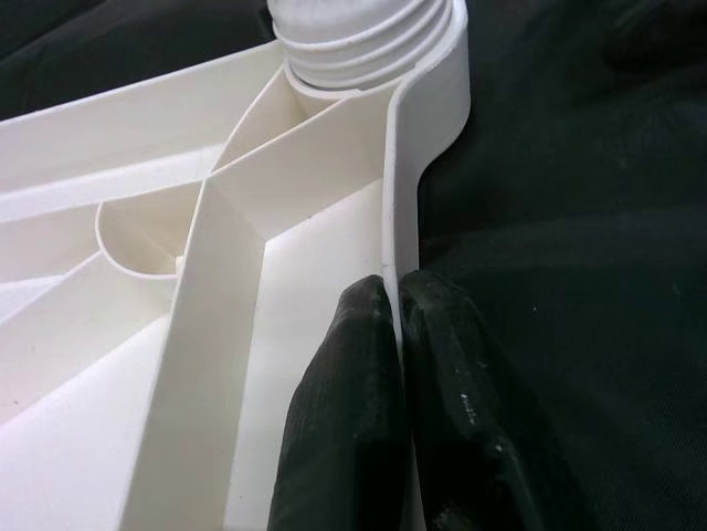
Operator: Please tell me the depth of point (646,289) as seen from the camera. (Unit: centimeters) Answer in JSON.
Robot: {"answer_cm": 10.2}
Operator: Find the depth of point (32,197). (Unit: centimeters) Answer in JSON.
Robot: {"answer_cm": 23.5}
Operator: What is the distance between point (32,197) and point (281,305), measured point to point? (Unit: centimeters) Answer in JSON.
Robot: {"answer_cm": 17.8}
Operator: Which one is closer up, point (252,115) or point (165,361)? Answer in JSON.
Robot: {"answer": "point (165,361)"}
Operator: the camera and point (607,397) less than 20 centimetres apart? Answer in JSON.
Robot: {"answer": true}
